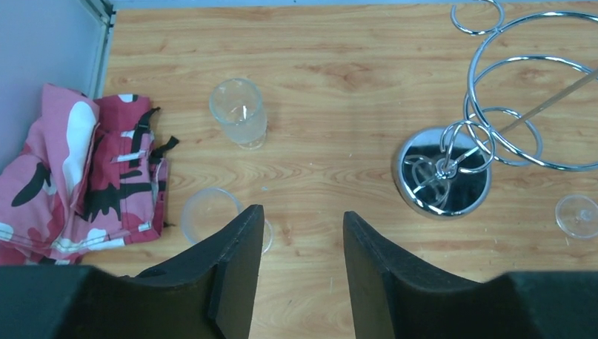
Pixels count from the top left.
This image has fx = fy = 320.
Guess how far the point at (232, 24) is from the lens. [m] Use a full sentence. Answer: The depth of the point at (232, 24) is 0.589 metres.
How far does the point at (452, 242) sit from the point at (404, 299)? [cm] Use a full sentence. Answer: The estimated distance from the point at (452, 242) to the point at (404, 299) is 46.5 centimetres.
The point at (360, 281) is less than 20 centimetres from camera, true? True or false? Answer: true
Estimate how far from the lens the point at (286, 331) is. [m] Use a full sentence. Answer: The camera sees the point at (286, 331) at a depth of 0.442 metres.
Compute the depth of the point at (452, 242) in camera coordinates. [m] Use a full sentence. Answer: Looking through the camera, the point at (452, 242) is about 0.468 metres away.
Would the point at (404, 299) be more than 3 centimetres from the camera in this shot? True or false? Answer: true
